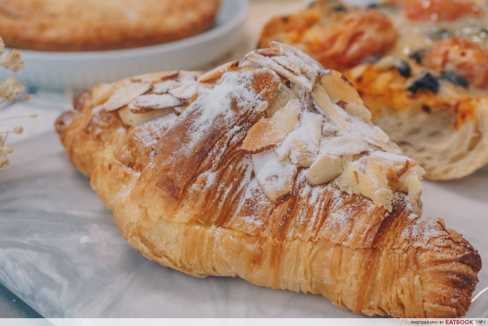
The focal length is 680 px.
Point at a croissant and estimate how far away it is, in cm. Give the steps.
Position in the image: (269, 186)
Edge pixels: (76, 104), (477, 271)
Apparent size = sqrt((477 - 76)**2 + (271 - 104)**2) = 434 px
True size ~ 15.5 cm
Depth = focal length * true size / apparent size = 680 * 15.5 / 434 = 24.3 cm
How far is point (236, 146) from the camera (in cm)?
24.3
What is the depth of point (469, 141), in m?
0.323
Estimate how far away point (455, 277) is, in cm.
22.2
